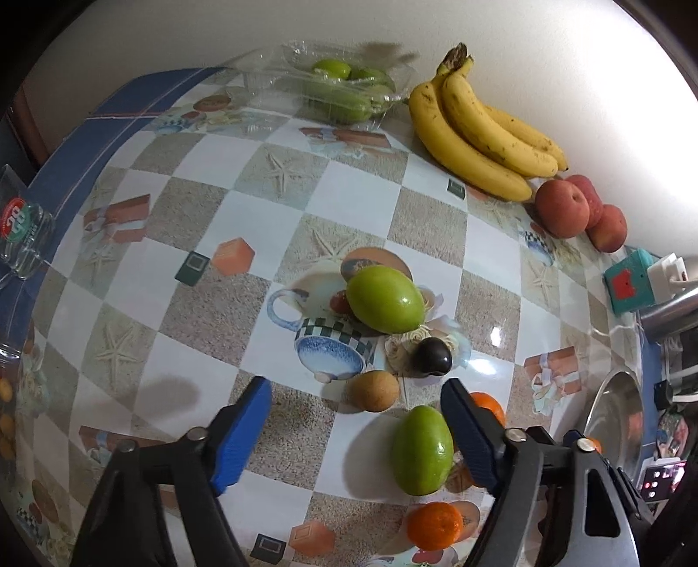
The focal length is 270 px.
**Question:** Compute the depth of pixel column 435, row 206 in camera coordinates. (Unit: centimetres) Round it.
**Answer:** Around 22 cm.

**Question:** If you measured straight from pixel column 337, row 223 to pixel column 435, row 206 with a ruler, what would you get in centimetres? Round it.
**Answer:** Around 9 cm.

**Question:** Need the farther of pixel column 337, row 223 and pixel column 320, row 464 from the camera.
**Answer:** Pixel column 337, row 223.

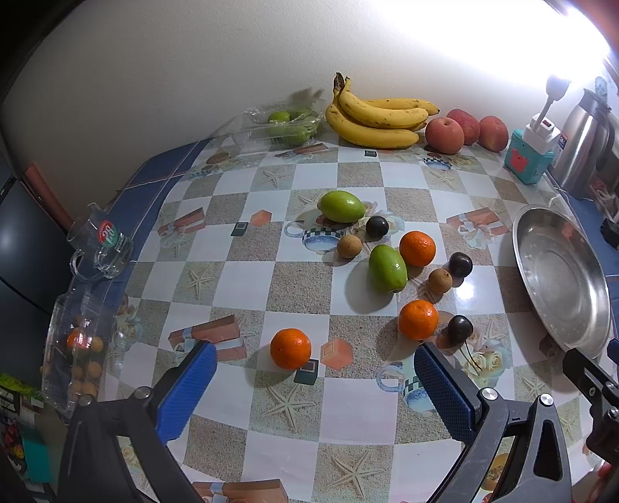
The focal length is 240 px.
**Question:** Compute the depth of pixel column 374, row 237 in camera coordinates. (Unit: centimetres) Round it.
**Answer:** Around 27 cm.

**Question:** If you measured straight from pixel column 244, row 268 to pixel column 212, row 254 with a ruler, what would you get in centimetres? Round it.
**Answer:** Around 6 cm.

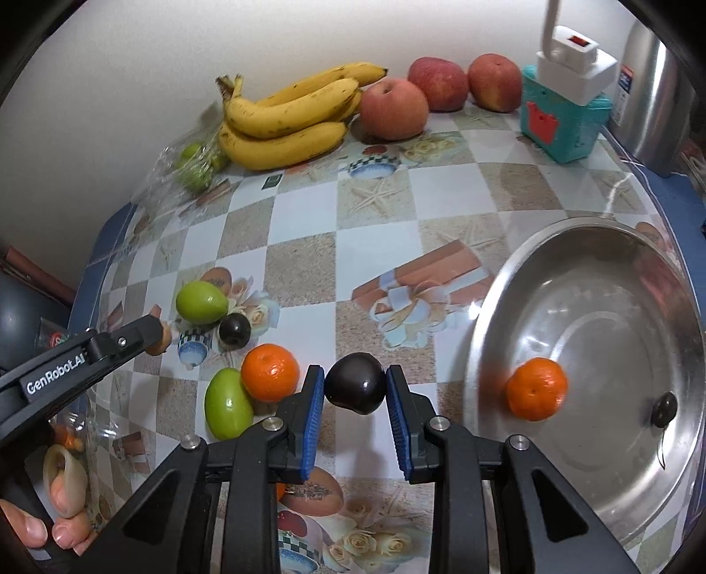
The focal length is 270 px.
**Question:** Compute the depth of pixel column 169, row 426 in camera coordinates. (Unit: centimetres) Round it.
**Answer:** Around 20 cm.

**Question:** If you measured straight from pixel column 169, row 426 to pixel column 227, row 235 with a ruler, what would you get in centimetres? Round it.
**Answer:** Around 21 cm.

